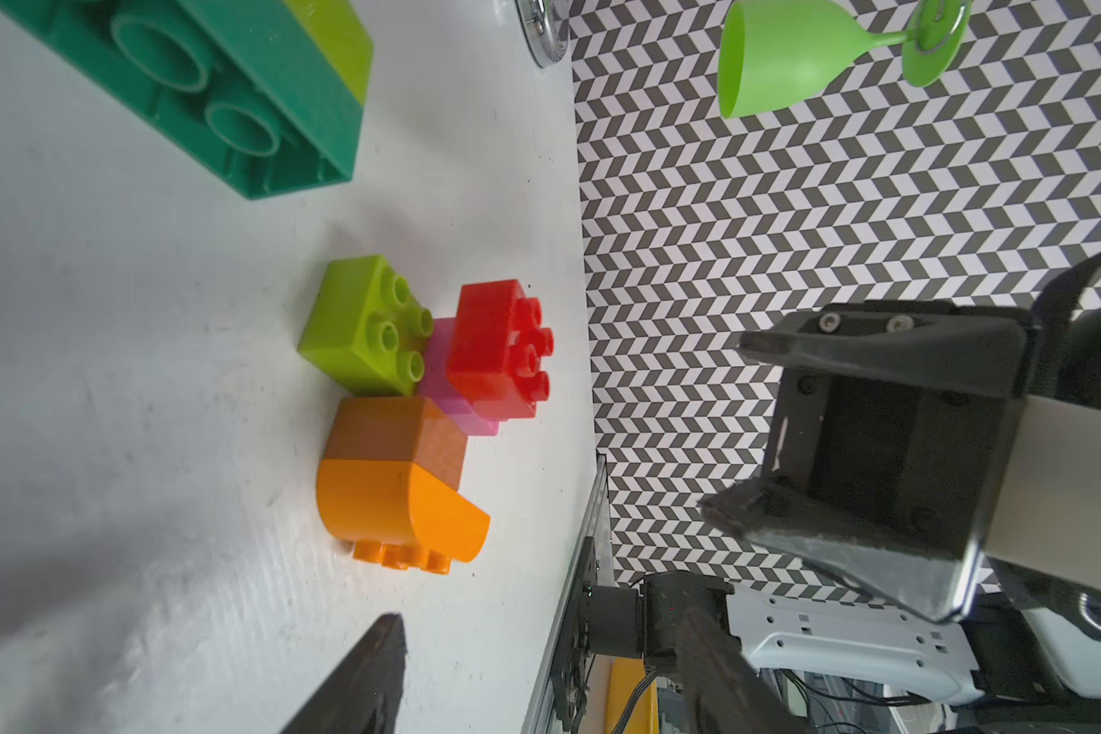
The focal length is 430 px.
Set the gripper width for the lime green brick located at [370, 325]: how wide is it (inches)? Number only.
1.5
I need the length of the curved orange brick located at [387, 507]. [inches] Number only.
2.5
Depth reading at the lime green brick located at [370, 325] (inches)? Number only.
5.0
From where this photo was taken, how far away is the curved orange brick located at [387, 507] (inches)? Number only.
5.0
